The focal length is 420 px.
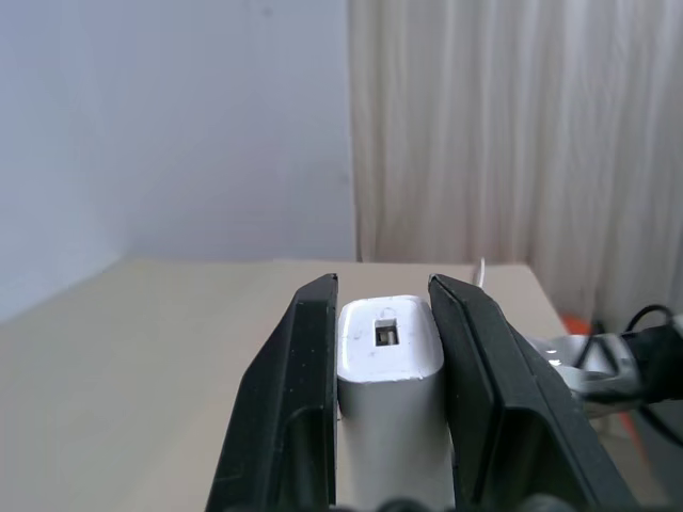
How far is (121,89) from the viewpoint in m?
0.823

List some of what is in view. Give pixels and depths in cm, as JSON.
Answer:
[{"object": "white charger", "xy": [391, 357], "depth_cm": 8.0}]

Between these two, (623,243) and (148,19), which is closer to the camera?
(148,19)

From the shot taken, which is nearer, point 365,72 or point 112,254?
point 112,254

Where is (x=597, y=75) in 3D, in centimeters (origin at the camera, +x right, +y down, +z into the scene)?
(70.8, -51.0, 115.2)

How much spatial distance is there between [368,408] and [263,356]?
0.89 inches

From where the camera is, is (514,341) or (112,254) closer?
(514,341)

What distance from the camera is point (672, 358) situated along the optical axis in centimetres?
30.7

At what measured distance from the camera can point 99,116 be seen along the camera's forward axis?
2.605 feet

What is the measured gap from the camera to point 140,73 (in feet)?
2.802

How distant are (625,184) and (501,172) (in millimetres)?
360

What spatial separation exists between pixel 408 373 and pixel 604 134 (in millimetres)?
1407

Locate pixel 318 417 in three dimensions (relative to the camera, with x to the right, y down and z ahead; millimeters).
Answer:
(-3, 23, 61)

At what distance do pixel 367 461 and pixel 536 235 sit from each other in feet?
4.679

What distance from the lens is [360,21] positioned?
122.2 centimetres

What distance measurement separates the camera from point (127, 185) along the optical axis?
0.852m

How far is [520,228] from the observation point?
1.363 m

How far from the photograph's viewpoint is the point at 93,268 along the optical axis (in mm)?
807
